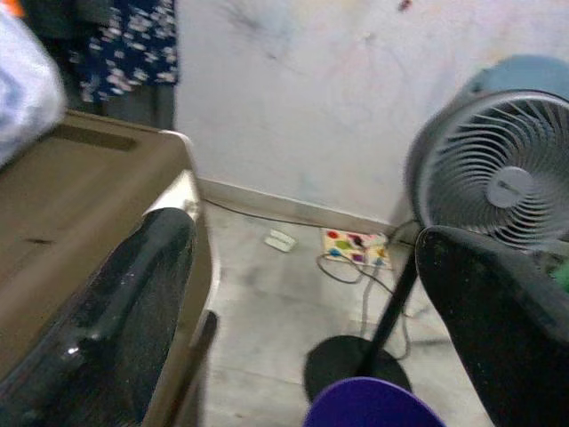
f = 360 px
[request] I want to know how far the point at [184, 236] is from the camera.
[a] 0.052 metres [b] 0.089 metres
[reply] [b] 0.089 metres
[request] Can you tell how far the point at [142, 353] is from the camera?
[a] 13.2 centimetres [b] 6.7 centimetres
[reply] [b] 6.7 centimetres
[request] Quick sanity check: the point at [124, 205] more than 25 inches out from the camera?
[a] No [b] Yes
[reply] [a] No
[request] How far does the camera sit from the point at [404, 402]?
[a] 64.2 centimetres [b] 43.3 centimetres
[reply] [a] 64.2 centimetres
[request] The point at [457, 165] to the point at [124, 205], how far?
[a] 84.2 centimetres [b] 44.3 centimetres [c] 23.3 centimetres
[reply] [b] 44.3 centimetres
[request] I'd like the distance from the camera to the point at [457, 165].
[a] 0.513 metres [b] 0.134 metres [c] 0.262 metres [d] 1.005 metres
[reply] [a] 0.513 metres
